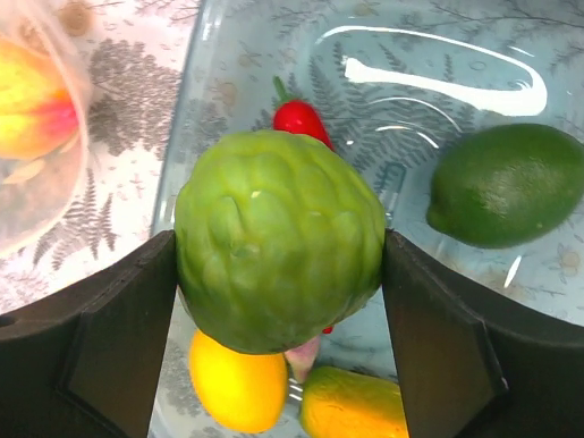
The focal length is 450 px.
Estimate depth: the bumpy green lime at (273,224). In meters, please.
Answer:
~0.121m
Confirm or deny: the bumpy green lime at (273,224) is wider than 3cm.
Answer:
yep
